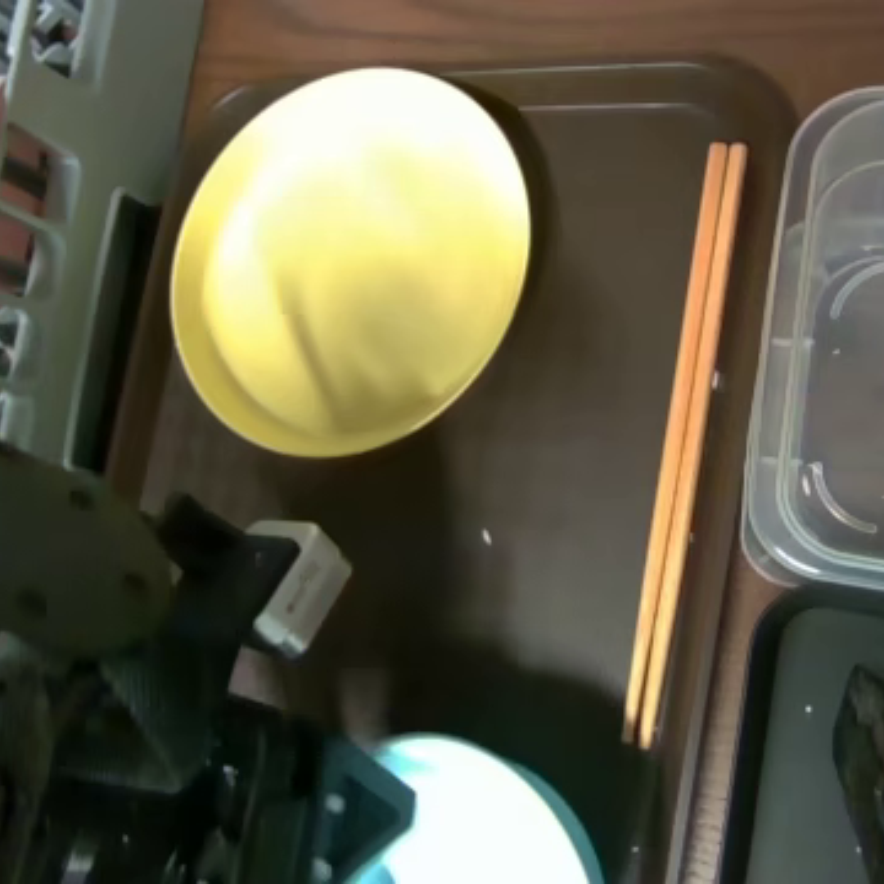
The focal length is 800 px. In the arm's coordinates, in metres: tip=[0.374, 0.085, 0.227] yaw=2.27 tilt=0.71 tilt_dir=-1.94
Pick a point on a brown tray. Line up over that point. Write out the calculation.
Brown tray: pixel (470, 649)
Going straight down, the gripper lands at: (664, 630)
Gap right in the image ~ -0.079 m
Gap up in the image ~ -0.010 m
Image right, in the arm's axes = (cos(yaw), sin(yaw)) = (cos(2.27), sin(2.27)) = (-0.644, 0.765)
Image up, in the arm's axes = (-sin(yaw), cos(yaw)) = (-0.765, -0.644)
Move = gap right * image right + gap up * image up = -0.079 * (-0.644, 0.765) + (-0.010) * (-0.765, -0.644) = (0.059, -0.054) m
Goal = tip + move = (0.374, 0.085) + (0.059, -0.054) = (0.433, 0.031) m
Length of the move = sqrt(0.059**2 + (-0.054)**2) = 0.080 m
Lined up already (within 0.02 m)? 0.080 >= 0.02, so no
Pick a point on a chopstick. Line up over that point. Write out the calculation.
Chopstick: pixel (698, 396)
Going straight down, the gripper lands at: (664, 630)
Gap right in the image ~ 0.016 m
Gap up in the image ~ 0.089 m
Image right, in the arm's axes = (cos(yaw), sin(yaw)) = (cos(2.27), sin(2.27)) = (-0.644, 0.765)
Image up, in the arm's axes = (-sin(yaw), cos(yaw)) = (-0.765, -0.644)
Move = gap right * image right + gap up * image up = 0.016 * (-0.644, 0.765) + 0.089 * (-0.765, -0.644) = (-0.078, -0.045) m
Goal = tip + move = (0.374, 0.085) + (-0.078, -0.045) = (0.296, 0.040) m
Length of the move = sqrt((-0.078)**2 + (-0.045)**2) = 0.090 m
Lined up already (within 0.02 m)? 0.090 >= 0.02, so no
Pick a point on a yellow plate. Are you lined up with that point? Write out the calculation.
Yellow plate: pixel (349, 261)
Going straight down, the gripper lands at: (664, 630)
Gap right in the image ~ -0.139 m
Gap up in the image ~ 0.169 m
Image right, in the arm's axes = (cos(yaw), sin(yaw)) = (cos(2.27), sin(2.27)) = (-0.644, 0.765)
Image up, in the arm's axes = (-sin(yaw), cos(yaw)) = (-0.765, -0.644)
Move = gap right * image right + gap up * image up = -0.139 * (-0.644, 0.765) + 0.169 * (-0.765, -0.644) = (-0.040, -0.215) m
Goal = tip + move = (0.374, 0.085) + (-0.040, -0.215) = (0.334, -0.130) m
Length of the move = sqrt((-0.040)**2 + (-0.215)**2) = 0.219 m
Lined up (within 0.02 m)? 0.219 >= 0.02, so no
